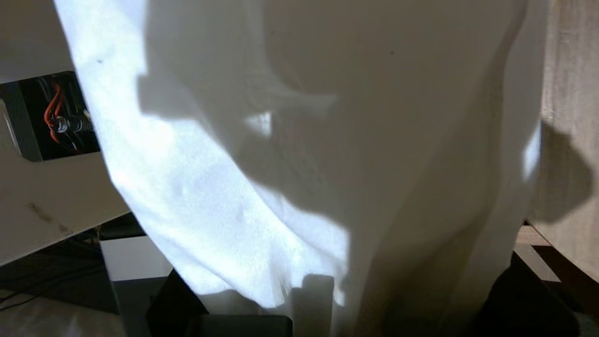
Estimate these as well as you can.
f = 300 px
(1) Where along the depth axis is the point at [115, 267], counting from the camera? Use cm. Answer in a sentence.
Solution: It's roughly 36.0 centimeters from the lens.
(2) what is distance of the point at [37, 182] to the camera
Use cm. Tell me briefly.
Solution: Looks like 16.4 centimeters.
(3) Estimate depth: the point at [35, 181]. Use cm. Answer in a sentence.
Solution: That's 16.4 centimeters.
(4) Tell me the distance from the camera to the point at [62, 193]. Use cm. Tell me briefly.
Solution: Somewhere near 17.2 centimeters.
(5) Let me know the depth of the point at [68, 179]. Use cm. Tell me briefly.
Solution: About 17.9 centimeters from the camera.
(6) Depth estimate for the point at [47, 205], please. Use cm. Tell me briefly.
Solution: Close to 16.4 centimeters.
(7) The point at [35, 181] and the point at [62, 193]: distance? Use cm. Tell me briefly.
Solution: ~1.3 centimeters
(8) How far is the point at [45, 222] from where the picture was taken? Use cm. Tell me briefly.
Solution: 15.9 centimeters or so.
